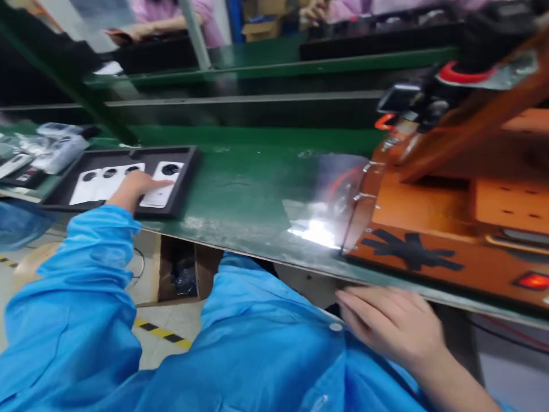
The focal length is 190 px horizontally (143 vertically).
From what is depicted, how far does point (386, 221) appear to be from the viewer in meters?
0.310

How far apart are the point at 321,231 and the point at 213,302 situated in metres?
0.387

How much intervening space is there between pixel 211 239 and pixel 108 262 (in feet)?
0.638

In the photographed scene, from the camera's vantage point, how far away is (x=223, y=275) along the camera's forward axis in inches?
20.02

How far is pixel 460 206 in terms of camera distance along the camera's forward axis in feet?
1.050

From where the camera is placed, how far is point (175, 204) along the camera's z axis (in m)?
0.404

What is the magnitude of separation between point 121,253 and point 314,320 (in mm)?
384

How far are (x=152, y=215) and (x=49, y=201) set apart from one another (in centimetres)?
37.4

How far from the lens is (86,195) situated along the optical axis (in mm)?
435

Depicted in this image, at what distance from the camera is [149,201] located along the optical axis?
0.417m

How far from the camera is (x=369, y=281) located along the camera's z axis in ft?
1.205

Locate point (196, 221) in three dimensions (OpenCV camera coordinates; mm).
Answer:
(-188, 50, 416)

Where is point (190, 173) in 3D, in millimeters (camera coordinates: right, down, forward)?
(-229, -118, 467)

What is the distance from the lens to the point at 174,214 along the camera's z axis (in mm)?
397

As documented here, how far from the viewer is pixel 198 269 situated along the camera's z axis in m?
0.641

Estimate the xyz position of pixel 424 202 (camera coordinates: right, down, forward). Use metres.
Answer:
(0.209, -0.006, 0.328)

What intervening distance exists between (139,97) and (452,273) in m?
1.780

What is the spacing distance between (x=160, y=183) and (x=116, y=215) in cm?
17.7
